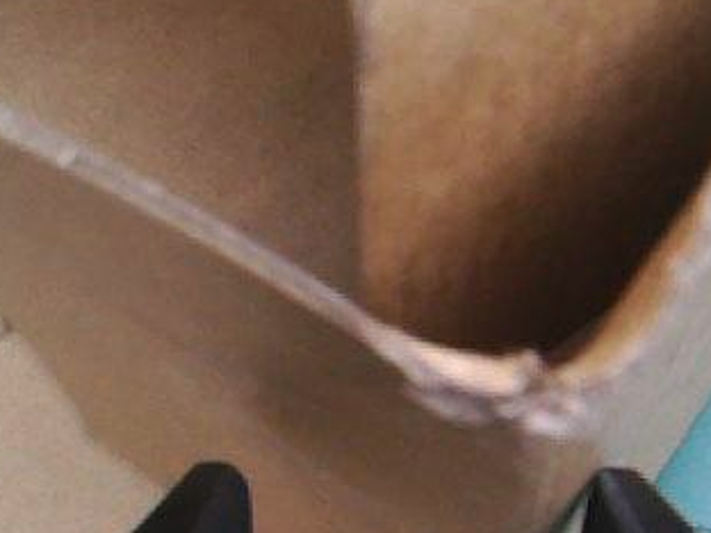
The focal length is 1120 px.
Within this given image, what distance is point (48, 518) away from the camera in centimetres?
27.8

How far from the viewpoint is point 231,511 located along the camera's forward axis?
0.362 ft

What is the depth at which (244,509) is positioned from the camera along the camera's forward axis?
116mm

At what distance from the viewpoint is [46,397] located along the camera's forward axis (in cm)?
28.7

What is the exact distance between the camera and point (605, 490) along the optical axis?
0.366ft
